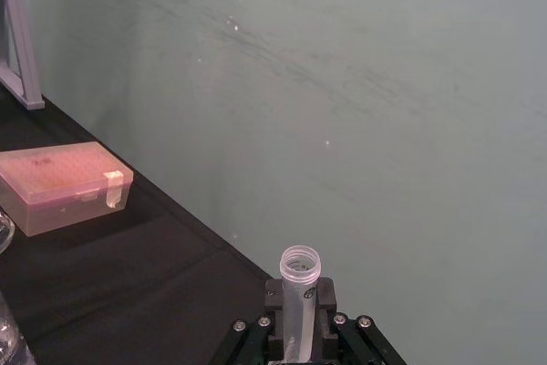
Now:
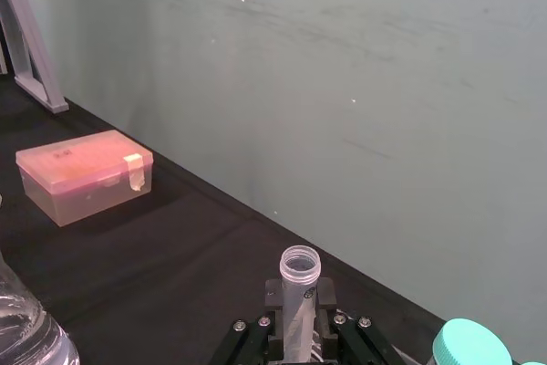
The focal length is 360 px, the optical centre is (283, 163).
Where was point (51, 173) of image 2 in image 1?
[29, 182]
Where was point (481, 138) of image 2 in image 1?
[437, 196]
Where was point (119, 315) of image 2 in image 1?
[84, 338]
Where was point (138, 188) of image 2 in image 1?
[113, 205]
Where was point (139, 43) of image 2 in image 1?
[122, 46]
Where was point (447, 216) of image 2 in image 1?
[397, 263]
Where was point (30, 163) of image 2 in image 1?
[7, 168]
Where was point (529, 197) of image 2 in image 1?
[471, 256]
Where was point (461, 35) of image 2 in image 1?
[432, 102]
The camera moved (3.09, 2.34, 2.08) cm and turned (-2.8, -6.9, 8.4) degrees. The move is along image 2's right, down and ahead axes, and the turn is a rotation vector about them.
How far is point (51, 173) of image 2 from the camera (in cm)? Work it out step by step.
Match in image 1: (29, 182)
Lens distortion: small
Corrected for the turn = (29, 182) rotated by (2.8, 6.9, -8.4) degrees = (93, 195)
Parallax in x = 93 − 51 = 42 px
Pixels from centre = 93 − 283 = -190 px
Depth = (focal length × move right − pixels from centre × move ahead) ÷ parallax = (360 × 3.09 − (-190) × 2.08) ÷ 42 = (1112.4 − (-395.2)) ÷ 42 = 1507.6 ÷ 42 = 35.9 cm
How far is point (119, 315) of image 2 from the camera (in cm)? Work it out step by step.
Match in image 1: (84, 338)
Lens distortion: small
Corrected for the turn = (84, 338) rotated by (2.8, 6.9, -8.4) degrees = (165, 330)
Parallax in x = 165 − 119 = 46 px
Pixels from centre = 165 − 283 = -118 px
Depth = (focal length × move right − pixels from centre × move ahead) ÷ parallax = (360 × 3.09 − (-118) × 2.08) ÷ 46 = (1112.4 − (-245.44)) ÷ 46 = 1357.84 ÷ 46 = 29.5 cm
